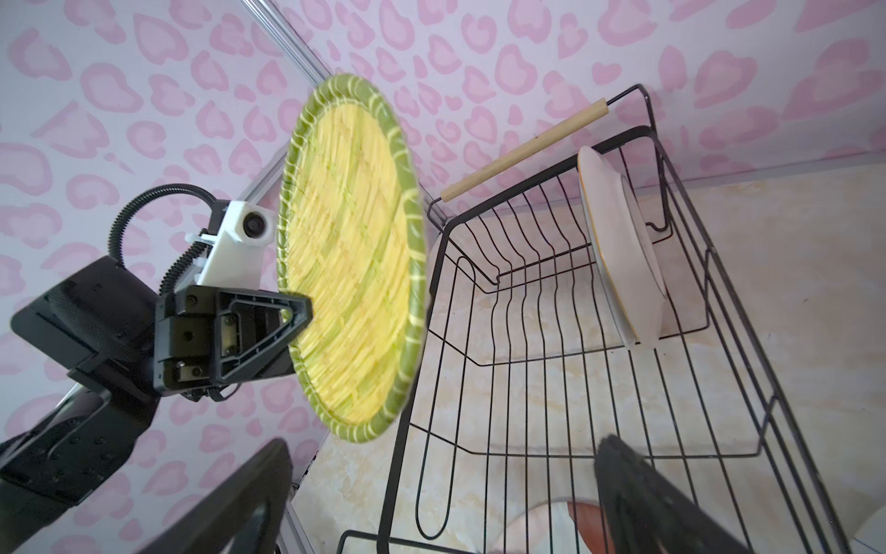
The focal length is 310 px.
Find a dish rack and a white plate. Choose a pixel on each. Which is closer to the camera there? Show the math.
Dish rack: at (530, 382), depth ~ 44.9 cm
White plate: at (629, 272), depth ~ 27.4 cm
Compare the depths: 27.4 < 44.9
Closer: white plate
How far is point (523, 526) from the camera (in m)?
0.355
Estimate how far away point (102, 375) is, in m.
0.244
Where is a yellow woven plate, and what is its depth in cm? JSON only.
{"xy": [352, 224], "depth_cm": 17.5}
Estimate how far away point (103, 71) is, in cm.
50.1
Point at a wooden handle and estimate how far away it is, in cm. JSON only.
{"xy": [598, 108], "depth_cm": 37.0}
